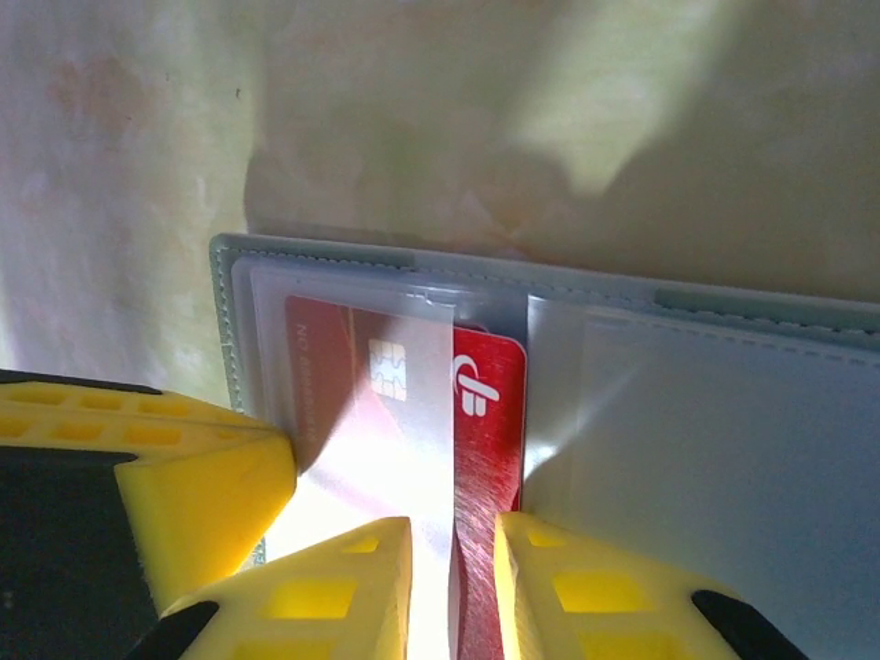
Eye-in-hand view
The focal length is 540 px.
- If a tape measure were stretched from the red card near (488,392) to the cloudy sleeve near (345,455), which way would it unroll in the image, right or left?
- left
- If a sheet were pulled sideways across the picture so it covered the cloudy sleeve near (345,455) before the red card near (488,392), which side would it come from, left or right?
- left
